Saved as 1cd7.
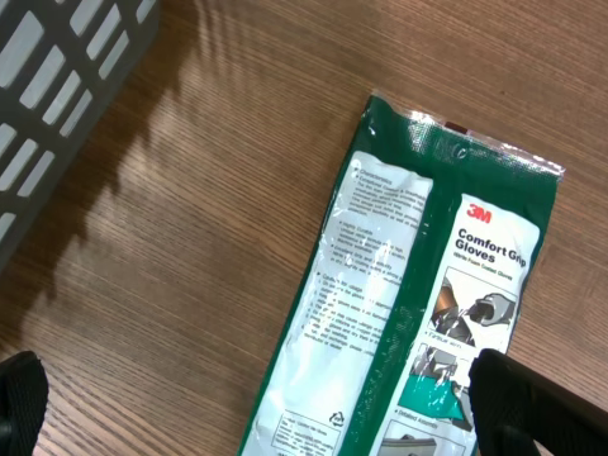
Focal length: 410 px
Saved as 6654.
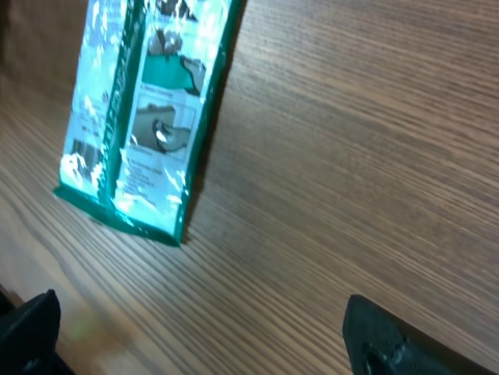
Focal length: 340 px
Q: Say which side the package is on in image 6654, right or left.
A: left
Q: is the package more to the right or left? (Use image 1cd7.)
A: right
